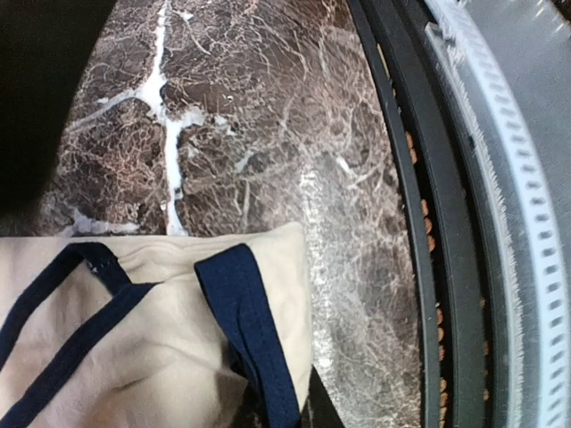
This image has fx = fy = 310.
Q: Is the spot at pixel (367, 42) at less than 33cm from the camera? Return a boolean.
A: true
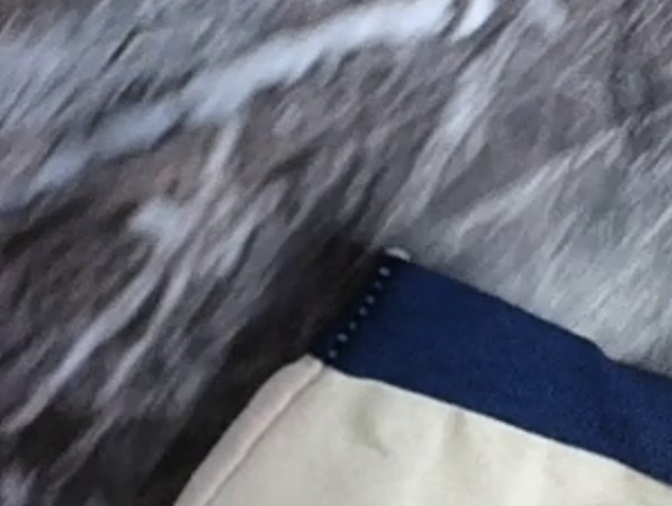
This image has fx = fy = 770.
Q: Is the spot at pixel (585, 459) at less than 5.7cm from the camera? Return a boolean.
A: false
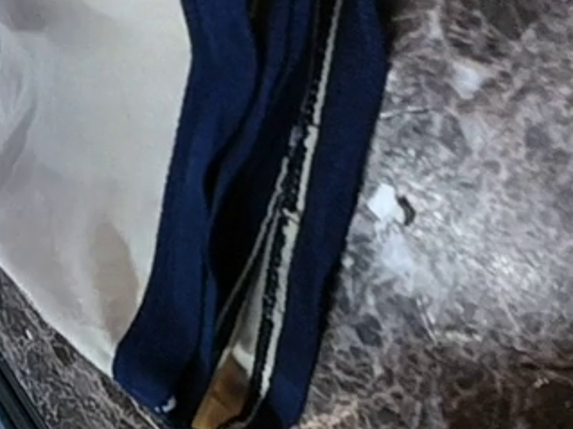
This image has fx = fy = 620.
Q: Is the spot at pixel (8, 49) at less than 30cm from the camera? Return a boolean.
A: true
